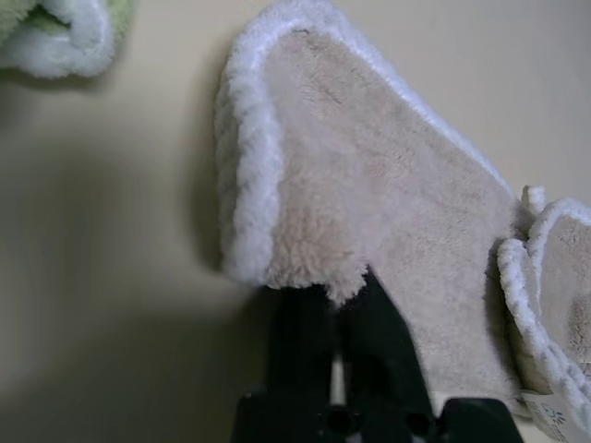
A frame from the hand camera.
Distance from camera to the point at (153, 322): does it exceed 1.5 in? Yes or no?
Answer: yes
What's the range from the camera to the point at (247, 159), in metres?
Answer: Its depth is about 0.086 m.
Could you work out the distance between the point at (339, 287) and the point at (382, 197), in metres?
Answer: Approximately 0.055 m.
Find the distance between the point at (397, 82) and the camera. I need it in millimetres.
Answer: Maybe 142 mm.
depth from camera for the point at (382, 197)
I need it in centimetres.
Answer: It's about 12.9 cm away.
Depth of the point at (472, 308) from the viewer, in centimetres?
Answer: Maybe 15.0 cm.
